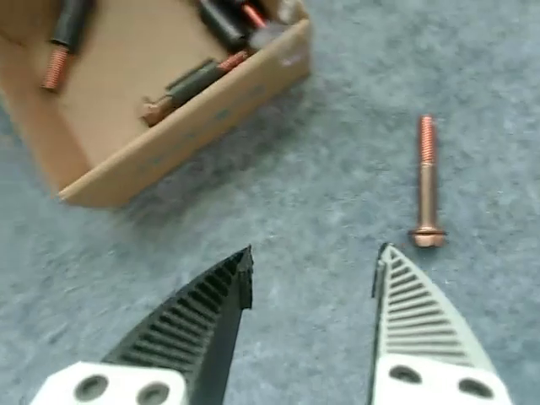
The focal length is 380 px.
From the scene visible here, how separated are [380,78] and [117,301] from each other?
8.20 inches

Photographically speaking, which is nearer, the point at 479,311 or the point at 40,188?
the point at 479,311

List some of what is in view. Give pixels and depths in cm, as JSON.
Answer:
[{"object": "box", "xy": [181, 135], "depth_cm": 20.3}, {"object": "bolt", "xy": [426, 180], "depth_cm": 21.0}]

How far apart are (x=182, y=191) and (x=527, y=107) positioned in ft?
0.673

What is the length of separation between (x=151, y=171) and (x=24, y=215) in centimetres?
10.1

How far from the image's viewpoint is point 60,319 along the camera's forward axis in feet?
0.780

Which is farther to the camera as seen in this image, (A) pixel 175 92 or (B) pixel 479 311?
(A) pixel 175 92

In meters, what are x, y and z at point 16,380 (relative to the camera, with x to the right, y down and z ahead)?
(-0.158, 0.111, 0.236)

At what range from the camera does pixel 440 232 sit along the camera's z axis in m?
0.203

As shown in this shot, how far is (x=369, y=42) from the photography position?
0.232 m

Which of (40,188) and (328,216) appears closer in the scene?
(328,216)

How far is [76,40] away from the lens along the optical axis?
0.251 metres

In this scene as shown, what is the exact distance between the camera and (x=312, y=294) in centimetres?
21.8

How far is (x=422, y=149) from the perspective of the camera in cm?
21.4

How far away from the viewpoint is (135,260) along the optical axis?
0.236 metres

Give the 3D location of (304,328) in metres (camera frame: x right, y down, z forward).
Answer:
(0.020, 0.071, 0.217)

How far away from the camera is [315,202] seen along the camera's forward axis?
0.735ft

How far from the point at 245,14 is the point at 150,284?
0.575ft
